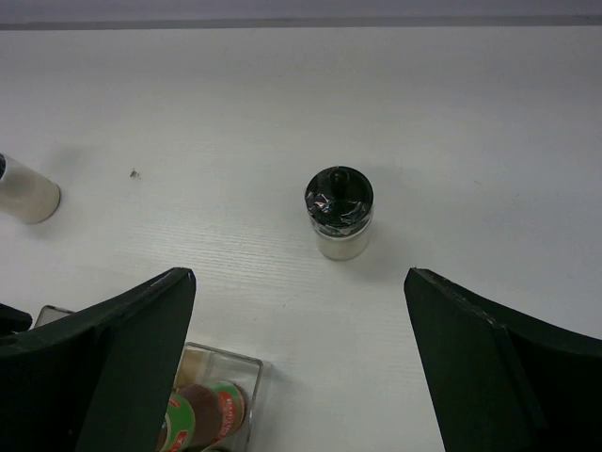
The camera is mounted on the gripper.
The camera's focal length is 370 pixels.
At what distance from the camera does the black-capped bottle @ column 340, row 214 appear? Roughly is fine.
32 centimetres
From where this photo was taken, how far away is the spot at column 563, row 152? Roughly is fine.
43 centimetres
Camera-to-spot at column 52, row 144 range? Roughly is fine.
53 centimetres
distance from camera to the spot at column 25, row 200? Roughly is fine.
45 centimetres
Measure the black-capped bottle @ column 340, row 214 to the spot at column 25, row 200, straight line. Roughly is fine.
39 centimetres
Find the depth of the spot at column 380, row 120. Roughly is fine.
48 centimetres
